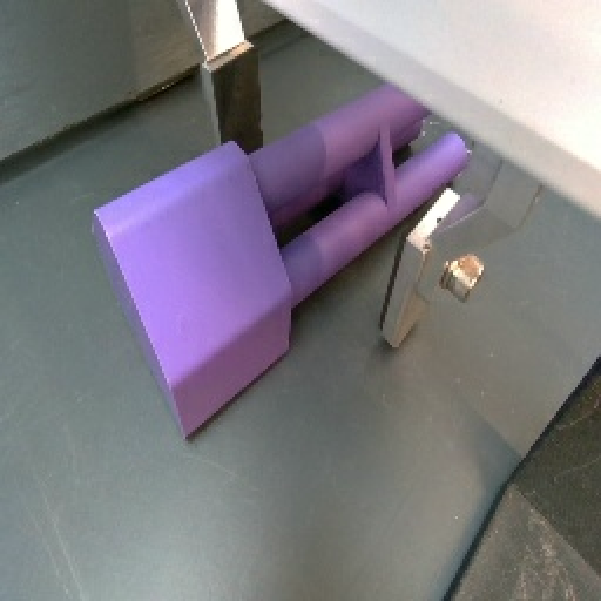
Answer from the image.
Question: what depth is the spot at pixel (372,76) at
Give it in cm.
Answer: 22.0cm

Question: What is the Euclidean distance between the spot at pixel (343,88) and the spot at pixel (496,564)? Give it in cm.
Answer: 18.8cm

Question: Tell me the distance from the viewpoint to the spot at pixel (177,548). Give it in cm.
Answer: 10.1cm

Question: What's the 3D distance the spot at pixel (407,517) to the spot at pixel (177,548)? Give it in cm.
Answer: 6.6cm

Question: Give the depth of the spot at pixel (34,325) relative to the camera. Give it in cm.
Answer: 13.3cm

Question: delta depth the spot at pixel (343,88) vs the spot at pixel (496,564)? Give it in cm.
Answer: 11.7cm

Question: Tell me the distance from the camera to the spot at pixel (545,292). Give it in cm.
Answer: 14.7cm

